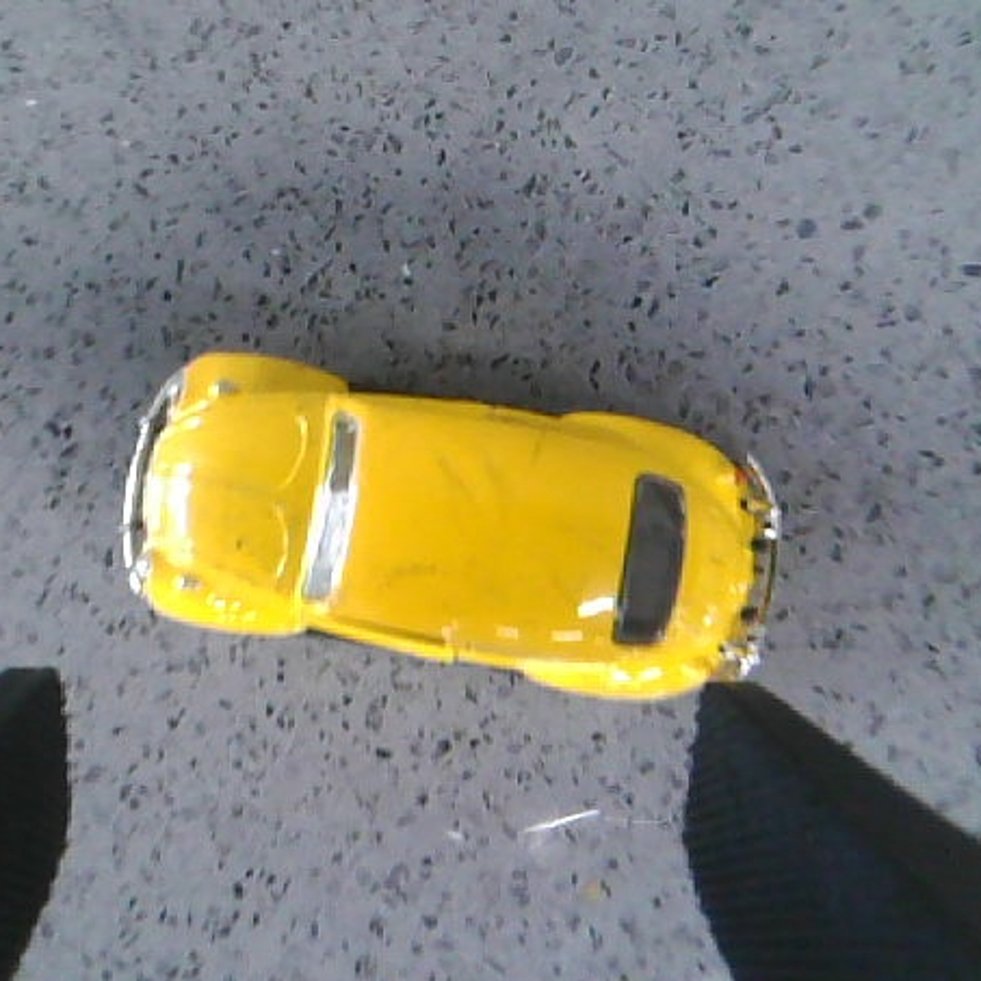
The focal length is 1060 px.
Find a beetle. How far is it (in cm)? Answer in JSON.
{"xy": [585, 551], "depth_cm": 16.4}
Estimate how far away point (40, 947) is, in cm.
20.5
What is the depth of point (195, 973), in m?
0.20
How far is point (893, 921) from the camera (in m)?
0.08
